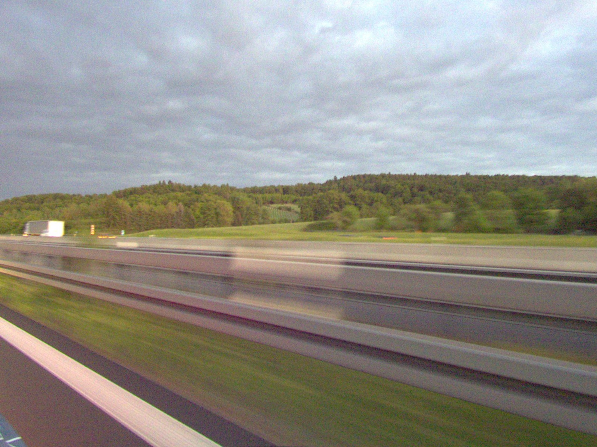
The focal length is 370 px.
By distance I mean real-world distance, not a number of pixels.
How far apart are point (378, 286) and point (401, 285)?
0.71 m

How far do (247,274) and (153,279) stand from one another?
11.0 ft

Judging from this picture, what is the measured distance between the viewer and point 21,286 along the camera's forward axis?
30.1ft

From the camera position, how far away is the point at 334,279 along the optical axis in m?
12.3

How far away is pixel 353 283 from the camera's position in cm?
1155

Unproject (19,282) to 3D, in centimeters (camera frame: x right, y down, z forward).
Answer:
(-695, 145, 894)

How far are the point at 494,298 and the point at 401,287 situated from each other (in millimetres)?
2436

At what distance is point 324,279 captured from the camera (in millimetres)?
12561

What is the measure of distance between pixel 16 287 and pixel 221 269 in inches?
303

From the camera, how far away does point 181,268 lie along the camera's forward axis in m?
16.6

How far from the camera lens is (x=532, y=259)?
1559 cm

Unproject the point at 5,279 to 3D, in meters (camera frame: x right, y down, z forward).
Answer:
(-7.54, 1.41, 9.18)

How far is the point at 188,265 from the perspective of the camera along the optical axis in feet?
58.5

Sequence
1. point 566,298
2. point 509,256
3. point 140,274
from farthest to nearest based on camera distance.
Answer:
point 509,256 > point 140,274 > point 566,298

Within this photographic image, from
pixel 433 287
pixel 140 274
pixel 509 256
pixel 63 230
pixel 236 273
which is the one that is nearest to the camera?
pixel 140 274

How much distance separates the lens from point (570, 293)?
7.00 ft

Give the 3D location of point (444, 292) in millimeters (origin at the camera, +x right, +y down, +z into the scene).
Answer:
(3810, 1754, 9971)

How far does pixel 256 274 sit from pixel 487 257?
10.1 meters

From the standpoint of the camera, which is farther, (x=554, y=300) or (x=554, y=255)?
(x=554, y=255)

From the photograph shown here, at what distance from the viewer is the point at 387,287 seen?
1086 centimetres

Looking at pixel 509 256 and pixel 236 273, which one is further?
pixel 509 256

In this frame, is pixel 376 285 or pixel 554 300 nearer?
pixel 554 300

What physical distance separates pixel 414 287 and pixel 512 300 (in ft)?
8.07
